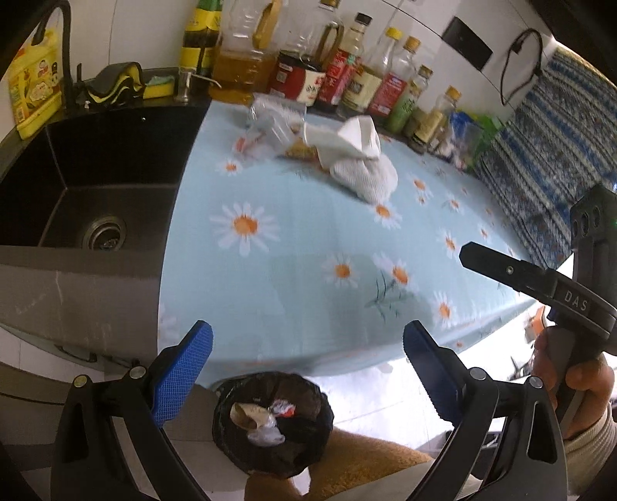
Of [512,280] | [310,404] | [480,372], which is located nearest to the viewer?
[480,372]

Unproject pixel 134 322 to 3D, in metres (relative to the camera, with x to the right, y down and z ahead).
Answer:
(-0.134, 0.049, 0.141)

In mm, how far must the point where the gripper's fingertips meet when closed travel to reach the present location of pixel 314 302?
74

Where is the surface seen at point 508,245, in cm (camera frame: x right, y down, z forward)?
(52.4, -3.2, 46.5)

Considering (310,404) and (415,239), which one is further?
(310,404)

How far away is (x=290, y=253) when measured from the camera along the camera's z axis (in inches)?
8.75

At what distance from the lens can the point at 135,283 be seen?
0.16 metres

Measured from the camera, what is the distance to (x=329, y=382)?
3.260ft

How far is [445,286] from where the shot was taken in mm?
277

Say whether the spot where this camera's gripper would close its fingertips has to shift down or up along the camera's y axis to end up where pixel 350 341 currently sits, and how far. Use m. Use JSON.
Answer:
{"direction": "down", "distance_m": 0.038}

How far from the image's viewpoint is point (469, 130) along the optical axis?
50.3 centimetres

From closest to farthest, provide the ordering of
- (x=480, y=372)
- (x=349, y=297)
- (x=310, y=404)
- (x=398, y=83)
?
(x=480, y=372)
(x=349, y=297)
(x=398, y=83)
(x=310, y=404)

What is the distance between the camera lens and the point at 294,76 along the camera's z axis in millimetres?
333

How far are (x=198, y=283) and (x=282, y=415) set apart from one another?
48.4 centimetres

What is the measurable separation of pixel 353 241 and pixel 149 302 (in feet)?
0.69

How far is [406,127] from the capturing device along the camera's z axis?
20.46 inches

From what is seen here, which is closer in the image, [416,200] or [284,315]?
[284,315]

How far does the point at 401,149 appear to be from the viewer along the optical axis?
477 mm

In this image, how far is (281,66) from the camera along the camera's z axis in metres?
0.33

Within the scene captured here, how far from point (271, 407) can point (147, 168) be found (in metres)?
0.61

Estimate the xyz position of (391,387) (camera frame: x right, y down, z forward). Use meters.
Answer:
(0.433, 0.685, 1.070)

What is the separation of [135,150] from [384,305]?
0.51 meters

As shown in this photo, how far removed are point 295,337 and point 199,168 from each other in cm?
21.0

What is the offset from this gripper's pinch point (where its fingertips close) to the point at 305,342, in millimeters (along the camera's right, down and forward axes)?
(-3, 33, 51)

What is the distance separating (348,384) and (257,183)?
3.455ft

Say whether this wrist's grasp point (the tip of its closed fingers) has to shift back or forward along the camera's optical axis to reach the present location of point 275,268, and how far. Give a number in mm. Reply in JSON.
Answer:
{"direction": "forward", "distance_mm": 77}

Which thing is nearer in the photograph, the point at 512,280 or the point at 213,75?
the point at 512,280
